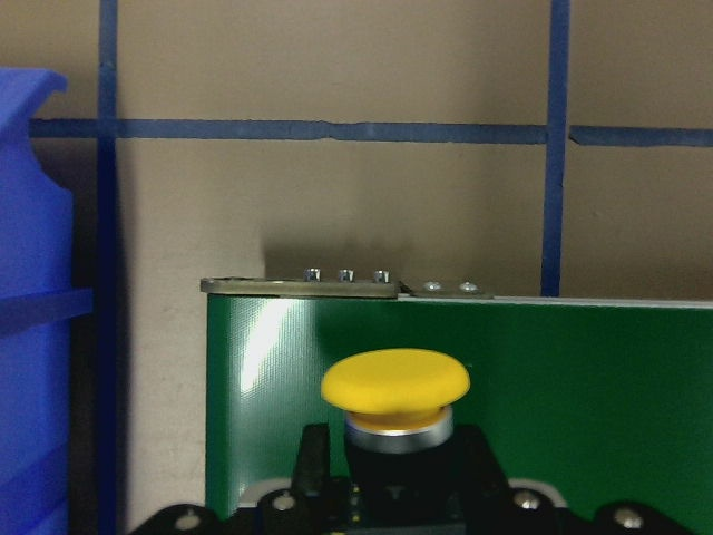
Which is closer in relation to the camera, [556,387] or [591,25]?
[556,387]

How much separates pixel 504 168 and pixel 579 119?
4.7 centimetres

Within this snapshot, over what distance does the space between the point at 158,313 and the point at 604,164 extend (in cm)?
25.2

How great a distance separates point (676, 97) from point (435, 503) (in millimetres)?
252

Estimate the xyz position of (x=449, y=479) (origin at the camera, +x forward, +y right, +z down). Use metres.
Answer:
(0.128, 0.022, 0.052)

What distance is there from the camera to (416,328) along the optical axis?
21.1cm

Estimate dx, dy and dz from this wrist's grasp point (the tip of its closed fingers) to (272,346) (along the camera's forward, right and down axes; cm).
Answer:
(5.2, -4.8, -2.6)

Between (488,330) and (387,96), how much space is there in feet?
0.449

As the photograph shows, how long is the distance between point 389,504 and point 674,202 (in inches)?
9.26

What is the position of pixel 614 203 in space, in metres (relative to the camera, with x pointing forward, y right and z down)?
(0.274, 0.135, -0.035)

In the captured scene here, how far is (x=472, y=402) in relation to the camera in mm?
214

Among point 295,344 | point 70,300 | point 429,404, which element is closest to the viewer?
point 429,404

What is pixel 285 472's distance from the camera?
0.216 meters

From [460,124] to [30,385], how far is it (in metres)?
0.249

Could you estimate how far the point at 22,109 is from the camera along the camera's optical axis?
0.213 metres

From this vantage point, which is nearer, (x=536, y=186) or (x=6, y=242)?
(x=6, y=242)

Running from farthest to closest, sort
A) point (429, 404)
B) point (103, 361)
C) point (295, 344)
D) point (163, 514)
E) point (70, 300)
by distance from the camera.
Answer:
1. point (103, 361)
2. point (70, 300)
3. point (295, 344)
4. point (429, 404)
5. point (163, 514)

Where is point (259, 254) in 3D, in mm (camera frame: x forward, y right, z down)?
(279, -54, -8)

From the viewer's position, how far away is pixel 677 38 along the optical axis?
0.268m

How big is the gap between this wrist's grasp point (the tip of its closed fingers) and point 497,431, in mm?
71

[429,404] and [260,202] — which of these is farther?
[260,202]

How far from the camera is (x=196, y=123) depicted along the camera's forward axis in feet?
0.902

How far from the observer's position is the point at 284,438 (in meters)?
0.215

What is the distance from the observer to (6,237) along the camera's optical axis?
0.720 feet

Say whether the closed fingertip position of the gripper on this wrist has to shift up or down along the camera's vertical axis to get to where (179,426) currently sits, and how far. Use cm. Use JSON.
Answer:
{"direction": "down", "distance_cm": 2.9}

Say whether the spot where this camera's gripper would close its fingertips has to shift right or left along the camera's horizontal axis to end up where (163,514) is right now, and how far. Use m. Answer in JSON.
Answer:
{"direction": "left", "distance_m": 0.053}

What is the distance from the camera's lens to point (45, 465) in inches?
10.27
